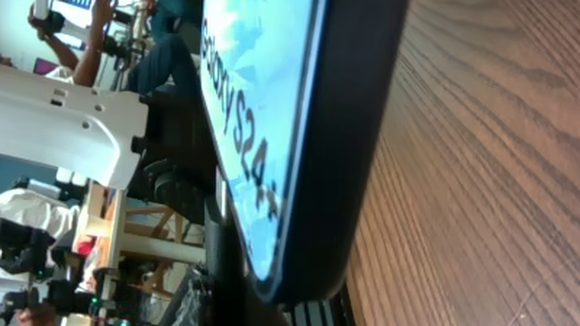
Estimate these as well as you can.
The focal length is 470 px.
> Given 10 centimeters, is the surface at (245, 125) nearer the camera than that? Yes or no?
yes
> Does the surface at (76, 167) lie beyond 40 centimeters of the camera? Yes or no?
no
> Can you measure the surface at (224, 44) to the surface at (116, 136)?
around 26.9 centimeters
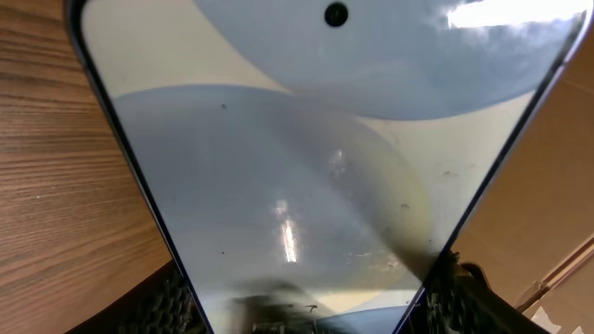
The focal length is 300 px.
> Given 4 centimeters, is the surface at (180, 167) nearer the camera than that? Yes or no?
no
> Does the surface at (542, 158) lie beyond 30 centimeters of the camera? Yes or no?
yes
> Can you measure the surface at (183, 270) to the surface at (486, 224)?
around 79.8 centimeters
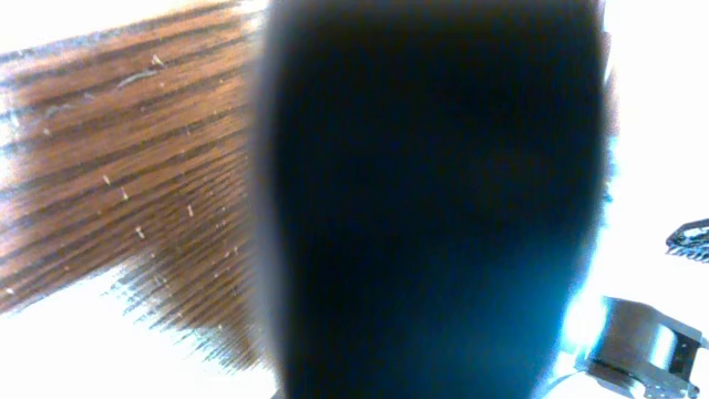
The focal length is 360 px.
> Given 5 centimeters, is the surface at (166, 124) nearer the camera than that? Yes or no?
no
> Does the surface at (75, 224) lie beyond 5 centimeters of the camera? Yes or no?
yes
> Can you measure the surface at (223, 26) to the surface at (604, 316)?
around 42.1 centimeters
